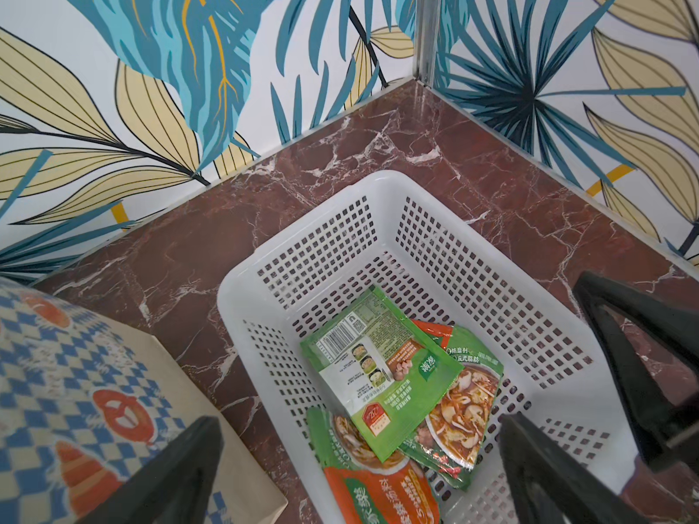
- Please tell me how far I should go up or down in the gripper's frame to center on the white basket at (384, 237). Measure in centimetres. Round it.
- 8 cm down
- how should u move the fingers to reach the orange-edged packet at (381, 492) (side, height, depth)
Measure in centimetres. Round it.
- 2 cm right, 20 cm down and 8 cm forward
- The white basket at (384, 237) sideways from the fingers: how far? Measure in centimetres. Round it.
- 4 cm right
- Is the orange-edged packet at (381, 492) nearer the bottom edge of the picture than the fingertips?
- yes
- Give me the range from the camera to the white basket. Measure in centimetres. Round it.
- 44 cm
